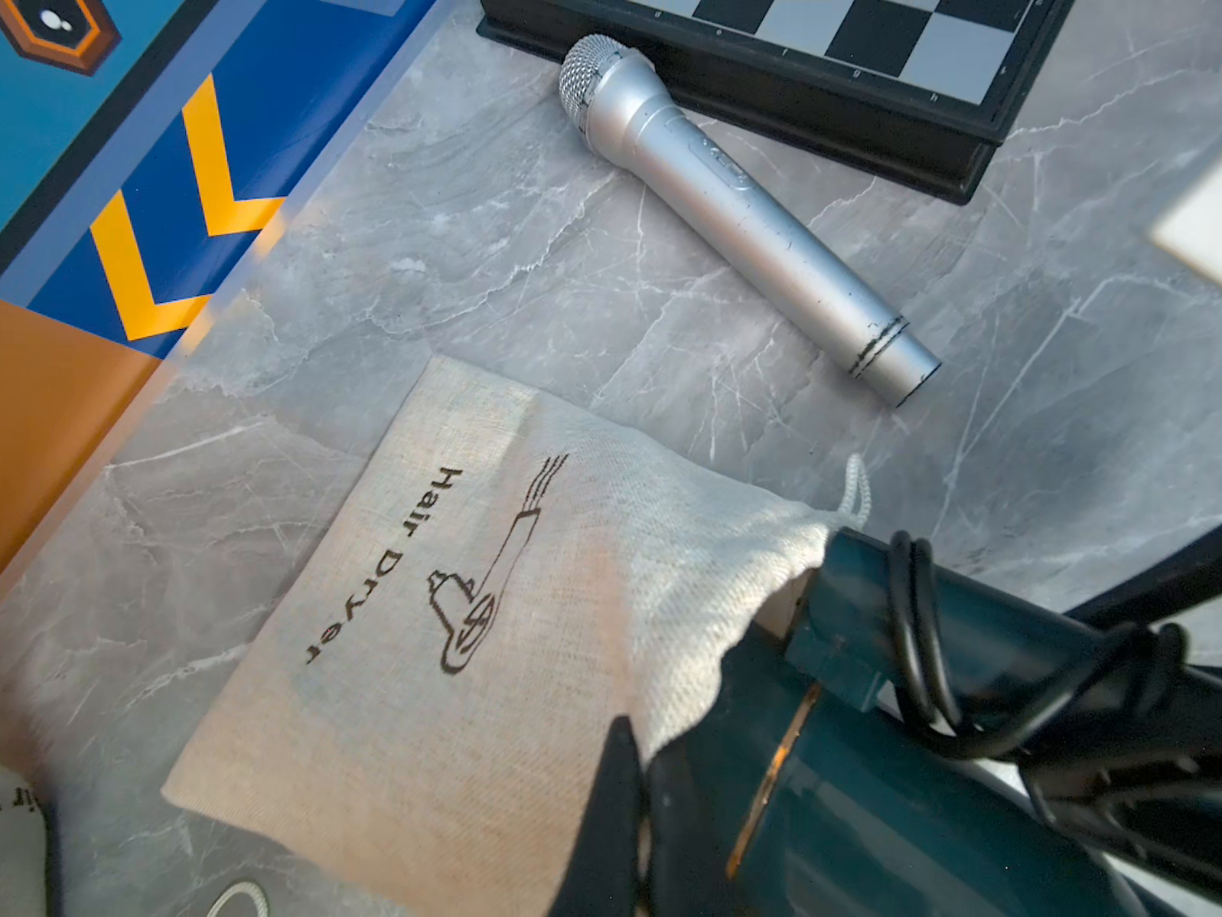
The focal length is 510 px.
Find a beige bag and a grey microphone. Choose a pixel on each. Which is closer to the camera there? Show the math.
Beige bag: pixel (517, 524), depth: about 22.2 cm
Grey microphone: pixel (629, 119), depth: about 25.3 cm
Depths: 22.2 < 25.3
Closer: beige bag
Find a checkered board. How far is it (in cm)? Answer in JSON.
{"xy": [940, 46], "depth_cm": 22.9}
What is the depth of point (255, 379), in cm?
31.6
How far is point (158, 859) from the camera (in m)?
0.263
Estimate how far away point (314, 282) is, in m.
0.323
